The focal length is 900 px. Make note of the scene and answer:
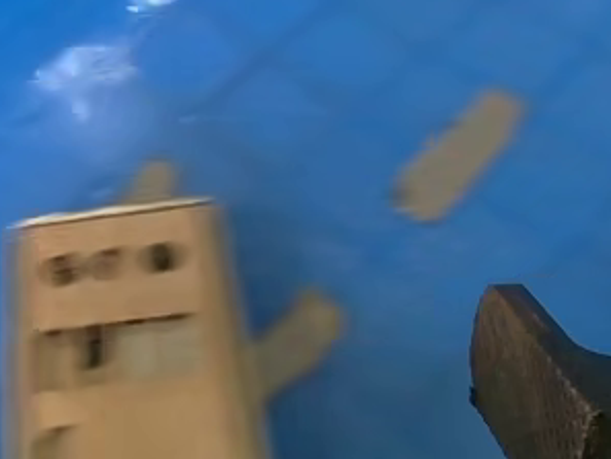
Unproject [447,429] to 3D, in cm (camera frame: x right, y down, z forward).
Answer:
(2.8, 4.1, 19.2)

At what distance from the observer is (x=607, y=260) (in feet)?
0.722

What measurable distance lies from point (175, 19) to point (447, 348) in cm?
12.5

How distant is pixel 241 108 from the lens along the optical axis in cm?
24.2

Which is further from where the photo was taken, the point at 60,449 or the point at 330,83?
the point at 330,83

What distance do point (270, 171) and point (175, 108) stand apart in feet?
0.110

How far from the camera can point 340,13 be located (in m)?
0.266

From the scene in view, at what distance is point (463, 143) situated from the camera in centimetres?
23.9

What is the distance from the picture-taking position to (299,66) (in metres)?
0.253

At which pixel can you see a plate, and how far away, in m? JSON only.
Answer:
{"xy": [136, 433], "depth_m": 0.166}

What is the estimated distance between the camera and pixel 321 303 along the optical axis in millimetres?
208

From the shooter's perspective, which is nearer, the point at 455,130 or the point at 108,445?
the point at 108,445

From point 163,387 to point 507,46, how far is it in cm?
14.4

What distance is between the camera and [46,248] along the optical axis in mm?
190

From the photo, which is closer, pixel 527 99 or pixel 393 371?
pixel 393 371

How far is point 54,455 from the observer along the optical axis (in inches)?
6.39

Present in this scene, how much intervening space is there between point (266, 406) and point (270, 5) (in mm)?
128

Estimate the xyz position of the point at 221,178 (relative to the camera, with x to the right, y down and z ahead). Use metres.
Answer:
(-0.022, -0.013, 0.228)
